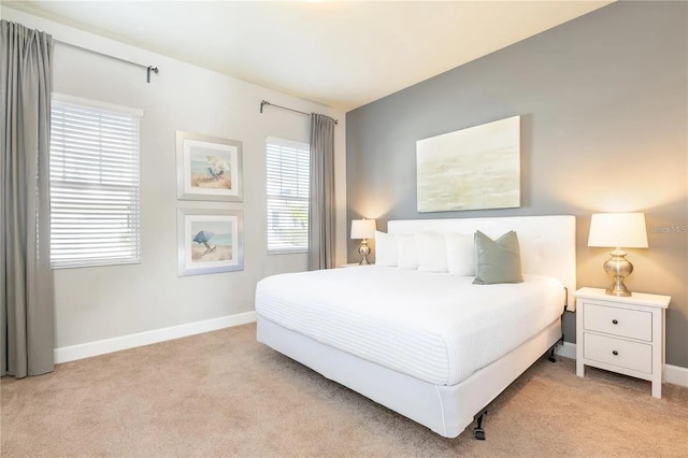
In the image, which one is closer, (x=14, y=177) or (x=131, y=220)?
(x=14, y=177)

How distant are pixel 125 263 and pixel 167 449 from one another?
2.00 metres

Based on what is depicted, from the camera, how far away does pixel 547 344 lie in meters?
2.48

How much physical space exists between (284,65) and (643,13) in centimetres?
305

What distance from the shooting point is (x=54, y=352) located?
271 centimetres

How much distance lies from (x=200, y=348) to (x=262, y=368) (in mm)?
819

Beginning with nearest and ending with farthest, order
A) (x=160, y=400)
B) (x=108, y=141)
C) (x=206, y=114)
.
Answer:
(x=160, y=400), (x=108, y=141), (x=206, y=114)

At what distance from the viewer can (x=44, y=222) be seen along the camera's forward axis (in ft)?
8.45

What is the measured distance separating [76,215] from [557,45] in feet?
14.4

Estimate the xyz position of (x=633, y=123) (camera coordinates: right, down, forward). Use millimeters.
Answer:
(2199, -804, 2488)

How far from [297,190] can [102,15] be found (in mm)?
2502

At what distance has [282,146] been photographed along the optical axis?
4234mm

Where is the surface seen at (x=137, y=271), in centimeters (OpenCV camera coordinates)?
(-198, 41, 314)

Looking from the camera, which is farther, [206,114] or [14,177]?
[206,114]

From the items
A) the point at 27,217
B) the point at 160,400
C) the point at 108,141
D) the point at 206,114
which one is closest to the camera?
the point at 160,400

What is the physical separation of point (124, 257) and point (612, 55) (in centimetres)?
449

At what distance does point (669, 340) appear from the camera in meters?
2.37

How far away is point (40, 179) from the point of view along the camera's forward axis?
256 cm

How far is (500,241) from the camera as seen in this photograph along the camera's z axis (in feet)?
8.54

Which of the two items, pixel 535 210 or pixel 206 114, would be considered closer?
pixel 535 210

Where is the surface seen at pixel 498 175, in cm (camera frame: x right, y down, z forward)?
(150, -52, 319)

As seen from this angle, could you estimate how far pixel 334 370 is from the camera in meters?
2.10

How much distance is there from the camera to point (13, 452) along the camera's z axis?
163 cm
